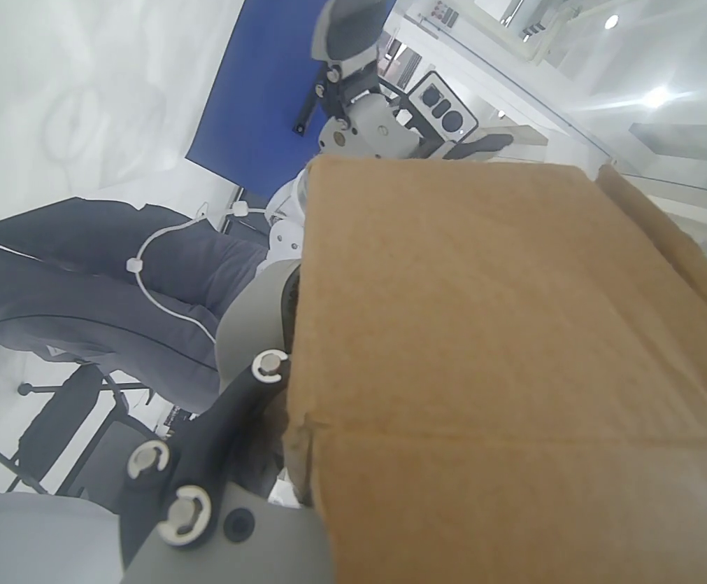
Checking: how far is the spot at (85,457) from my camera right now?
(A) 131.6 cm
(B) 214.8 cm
(A)
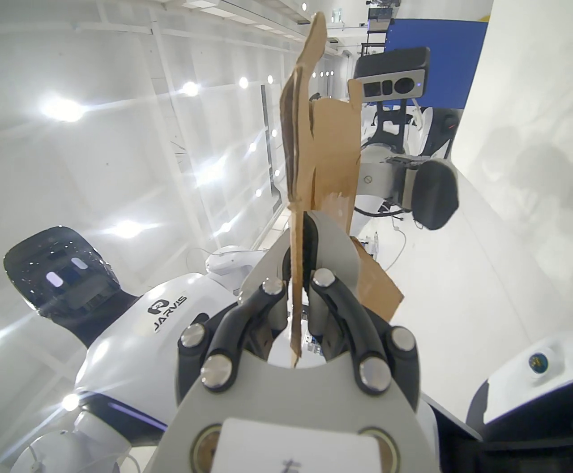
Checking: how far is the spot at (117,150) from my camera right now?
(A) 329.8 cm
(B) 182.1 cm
(A)
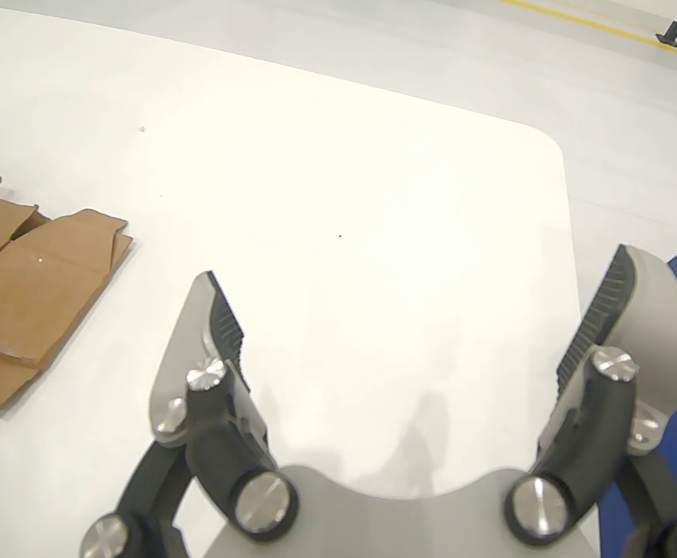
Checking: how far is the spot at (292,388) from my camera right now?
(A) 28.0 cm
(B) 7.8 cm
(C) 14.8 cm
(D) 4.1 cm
(A)
